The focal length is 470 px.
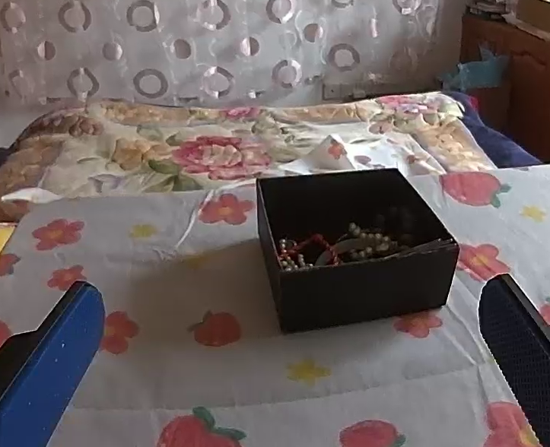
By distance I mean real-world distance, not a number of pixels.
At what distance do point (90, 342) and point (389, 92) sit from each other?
2306 millimetres

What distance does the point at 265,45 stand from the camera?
2057 millimetres

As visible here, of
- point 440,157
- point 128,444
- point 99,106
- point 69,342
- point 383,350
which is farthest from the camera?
point 99,106

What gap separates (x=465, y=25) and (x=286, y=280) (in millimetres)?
2264

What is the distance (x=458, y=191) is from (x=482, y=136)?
914mm

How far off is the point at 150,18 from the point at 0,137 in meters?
0.990

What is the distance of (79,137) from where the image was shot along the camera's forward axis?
1.213m

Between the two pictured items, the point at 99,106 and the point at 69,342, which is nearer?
the point at 69,342

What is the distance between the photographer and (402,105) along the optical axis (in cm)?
144.3

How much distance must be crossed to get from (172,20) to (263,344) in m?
1.944

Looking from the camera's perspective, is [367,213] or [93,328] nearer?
[93,328]

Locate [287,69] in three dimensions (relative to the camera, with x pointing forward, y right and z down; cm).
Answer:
(213.3, 5.9, -72.6)

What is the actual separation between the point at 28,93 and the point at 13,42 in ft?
0.860

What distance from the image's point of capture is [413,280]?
1.026ft

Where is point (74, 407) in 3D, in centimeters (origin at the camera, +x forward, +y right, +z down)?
(26.1, -12.5, 12.0)

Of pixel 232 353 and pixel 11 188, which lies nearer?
pixel 232 353

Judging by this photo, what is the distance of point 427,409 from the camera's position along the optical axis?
0.260 metres

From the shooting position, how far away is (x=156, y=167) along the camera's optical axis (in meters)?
1.126

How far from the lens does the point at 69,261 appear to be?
0.389m

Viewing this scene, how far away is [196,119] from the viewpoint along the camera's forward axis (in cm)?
140.8

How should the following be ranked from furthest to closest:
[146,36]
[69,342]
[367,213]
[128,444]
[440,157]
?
[146,36], [440,157], [367,213], [128,444], [69,342]

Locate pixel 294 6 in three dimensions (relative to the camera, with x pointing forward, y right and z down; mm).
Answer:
(1978, 83, -988)

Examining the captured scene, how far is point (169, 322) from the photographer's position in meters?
0.332
